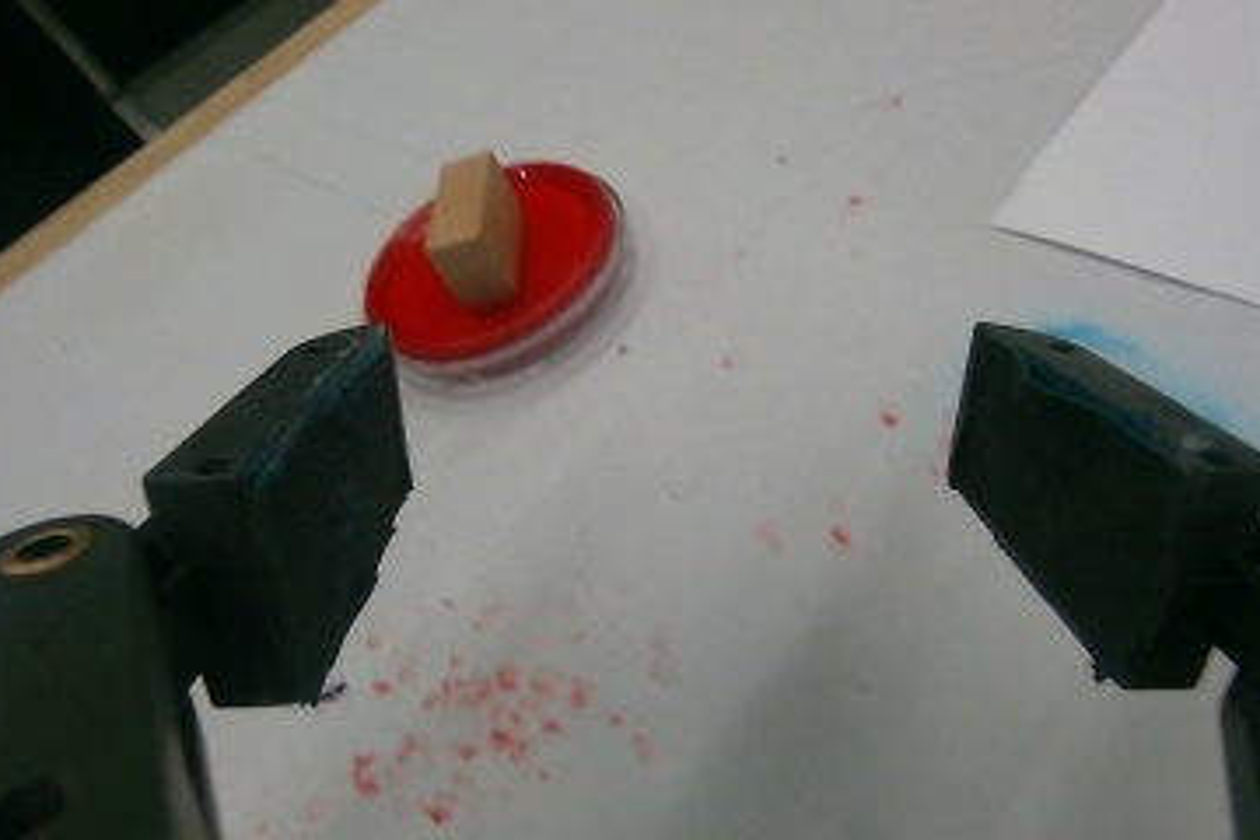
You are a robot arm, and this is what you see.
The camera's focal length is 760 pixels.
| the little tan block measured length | 3.9 cm |
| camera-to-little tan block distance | 17.8 cm |
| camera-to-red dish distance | 19.8 cm |
